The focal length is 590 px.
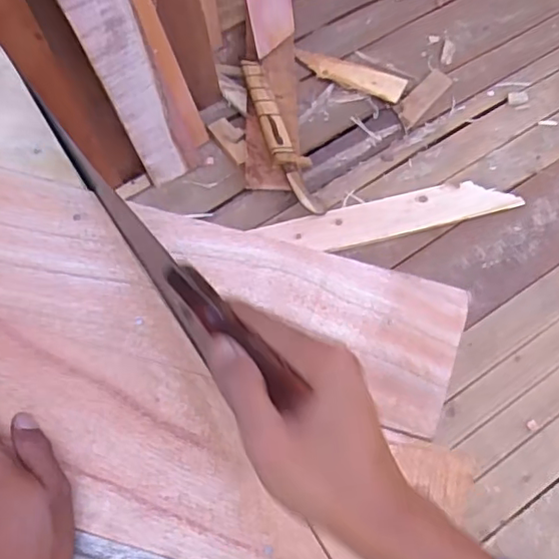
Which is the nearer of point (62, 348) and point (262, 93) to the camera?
point (62, 348)

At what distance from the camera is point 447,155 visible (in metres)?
1.45

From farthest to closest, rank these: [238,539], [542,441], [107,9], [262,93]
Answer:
[262,93] → [542,441] → [107,9] → [238,539]

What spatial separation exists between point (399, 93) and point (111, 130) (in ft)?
2.36

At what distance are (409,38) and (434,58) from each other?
0.10 metres

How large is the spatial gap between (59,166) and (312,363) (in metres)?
0.32

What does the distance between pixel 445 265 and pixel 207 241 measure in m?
0.94

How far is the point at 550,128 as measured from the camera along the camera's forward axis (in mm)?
1486

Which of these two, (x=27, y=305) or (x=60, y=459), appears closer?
(x=60, y=459)

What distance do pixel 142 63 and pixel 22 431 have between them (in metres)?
0.93

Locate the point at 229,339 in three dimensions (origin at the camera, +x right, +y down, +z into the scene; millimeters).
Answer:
(-25, 30, 304)

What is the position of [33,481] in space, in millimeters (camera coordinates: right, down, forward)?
(-153, 126, 370)

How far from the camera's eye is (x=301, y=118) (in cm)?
147.6

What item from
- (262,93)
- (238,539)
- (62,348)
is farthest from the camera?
(262,93)

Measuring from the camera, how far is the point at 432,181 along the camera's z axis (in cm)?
141.6

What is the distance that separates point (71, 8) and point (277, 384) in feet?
3.15

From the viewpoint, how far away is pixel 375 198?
1397 millimetres

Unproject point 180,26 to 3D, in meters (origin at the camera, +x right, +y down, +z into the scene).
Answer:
(-0.213, -0.546, 1.282)

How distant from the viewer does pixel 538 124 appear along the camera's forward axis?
4.899 feet

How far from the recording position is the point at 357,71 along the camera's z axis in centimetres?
154.3

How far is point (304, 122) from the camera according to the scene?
1471 mm

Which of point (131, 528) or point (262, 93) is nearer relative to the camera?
point (131, 528)

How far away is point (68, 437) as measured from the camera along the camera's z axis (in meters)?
0.41
